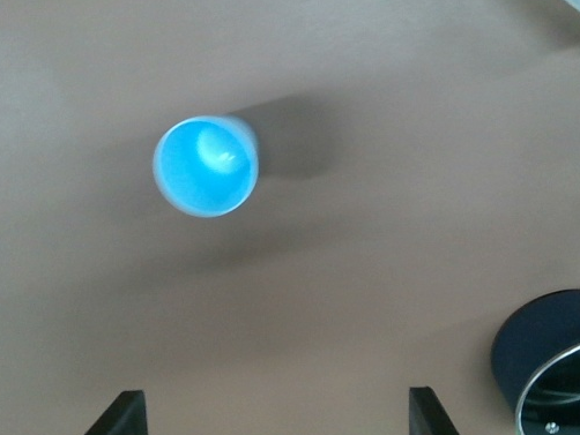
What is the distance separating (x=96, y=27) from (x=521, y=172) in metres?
0.399

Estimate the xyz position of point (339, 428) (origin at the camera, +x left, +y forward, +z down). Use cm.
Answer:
(-6.0, 53.5, 25.9)

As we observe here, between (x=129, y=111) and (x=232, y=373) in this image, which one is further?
(x=232, y=373)

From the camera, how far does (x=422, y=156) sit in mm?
410

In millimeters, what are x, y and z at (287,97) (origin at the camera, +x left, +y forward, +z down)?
(2, 399, -106)

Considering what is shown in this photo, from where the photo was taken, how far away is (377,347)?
489 millimetres

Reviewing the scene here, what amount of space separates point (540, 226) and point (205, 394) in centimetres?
41.2

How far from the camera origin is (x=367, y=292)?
18.29 inches

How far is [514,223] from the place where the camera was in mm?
426

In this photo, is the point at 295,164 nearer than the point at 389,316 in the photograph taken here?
Yes

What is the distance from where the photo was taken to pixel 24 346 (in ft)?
1.700

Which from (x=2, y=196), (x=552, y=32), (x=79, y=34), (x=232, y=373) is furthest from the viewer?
(x=232, y=373)

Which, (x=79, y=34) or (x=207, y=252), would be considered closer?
(x=79, y=34)

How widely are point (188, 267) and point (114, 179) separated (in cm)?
11.3

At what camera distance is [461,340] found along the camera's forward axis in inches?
18.87

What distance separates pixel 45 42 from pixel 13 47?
3.0 cm

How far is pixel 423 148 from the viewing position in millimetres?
407

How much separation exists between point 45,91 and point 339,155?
27.1 centimetres

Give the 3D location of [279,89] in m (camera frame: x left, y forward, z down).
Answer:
(0.009, 0.397, -0.113)

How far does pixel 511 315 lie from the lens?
1.518 ft

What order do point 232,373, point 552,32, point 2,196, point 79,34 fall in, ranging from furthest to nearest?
point 232,373 > point 2,196 > point 79,34 > point 552,32

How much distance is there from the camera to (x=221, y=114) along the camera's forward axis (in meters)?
0.409

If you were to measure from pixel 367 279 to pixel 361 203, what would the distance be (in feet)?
0.276
